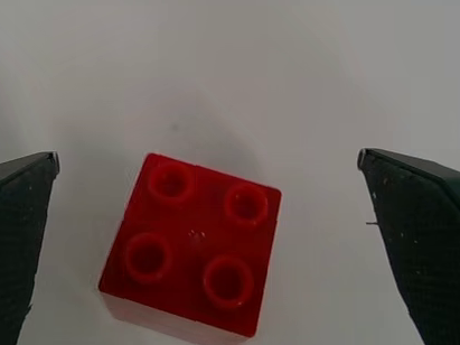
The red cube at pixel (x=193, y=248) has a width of 3.4cm.
